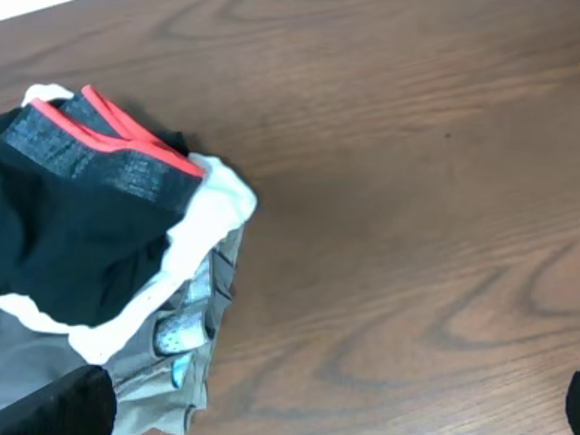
Question: Let me know the depth of the point at (78, 332). Answer in cm. Format: JSON
Answer: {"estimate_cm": 42.7}

Question: Compute the depth of the point at (362, 314) in camera coordinates. Answer in cm. Format: JSON
Answer: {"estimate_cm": 48.6}

Question: Is the point at (323, 420) more remote from the camera than the point at (295, 20)? Format: JSON
Answer: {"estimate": false}

Question: What is the distance between the camera and the point at (334, 344) in cm? Format: JSON
Answer: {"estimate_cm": 47.9}

Question: Find the distance between the point at (396, 383) and the camera. Answer in cm. Format: JSON
Answer: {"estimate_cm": 45.8}

Question: Estimate how far from the lens the point at (331, 263) is. Answer in cm. Format: JSON
Answer: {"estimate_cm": 50.9}

